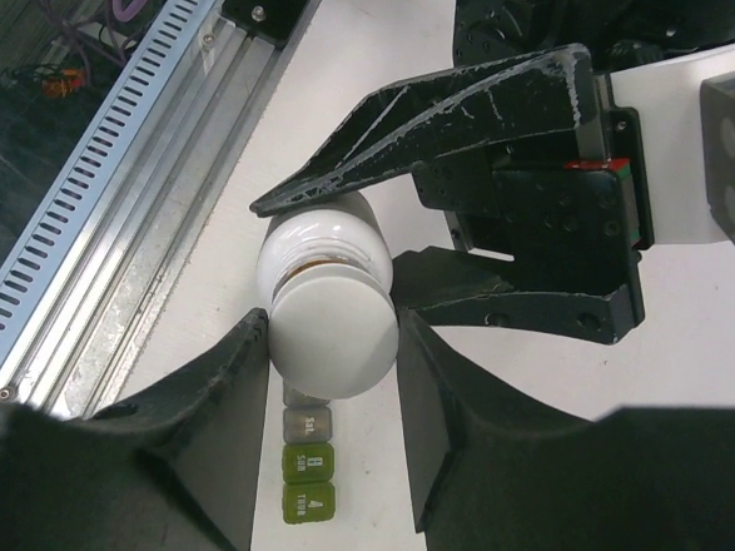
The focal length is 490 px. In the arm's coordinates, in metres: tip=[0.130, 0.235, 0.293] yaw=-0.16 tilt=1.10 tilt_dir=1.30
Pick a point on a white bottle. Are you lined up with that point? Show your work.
White bottle: at (326, 272)
Going straight down, the gripper lands at: (335, 321)
Error right in the picture ~ -0.005 m
Error up in the picture ~ 0.012 m
Picture right, in the arm's axes = (cos(yaw), sin(yaw)) = (cos(-0.16), sin(-0.16)) = (0.987, -0.159)
Picture up, in the arm's axes = (-sin(yaw), cos(yaw)) = (0.159, 0.987)
Move = error right * picture right + error up * picture up = -0.005 * (0.987, -0.159) + 0.012 * (0.159, 0.987) = (-0.003, 0.013) m
Target = tip + move = (0.130, 0.235) + (-0.003, 0.013) = (0.127, 0.248) m
Distance to move = sqrt((-0.003)**2 + 0.013**2) = 0.013 m
Lined up (within 0.02 m)? 0.013 < 0.02, so yes
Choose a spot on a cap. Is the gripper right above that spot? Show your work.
Cap: at (333, 329)
Going straight down, the gripper lands at: (335, 321)
Error right in the picture ~ -0.002 m
Error up in the picture ~ -0.003 m
Picture right, in the arm's axes = (cos(yaw), sin(yaw)) = (cos(-0.16), sin(-0.16)) = (0.987, -0.159)
Picture up, in the arm's axes = (-sin(yaw), cos(yaw)) = (0.159, 0.987)
Move = error right * picture right + error up * picture up = -0.002 * (0.987, -0.159) + (-0.003) * (0.159, 0.987) = (-0.002, -0.003) m
Target = tip + move = (0.130, 0.235) + (-0.002, -0.003) = (0.128, 0.232) m
Distance to move = sqrt((-0.002)**2 + (-0.003)**2) = 0.004 m
Lined up (within 0.02 m)? 0.004 < 0.02, so yes
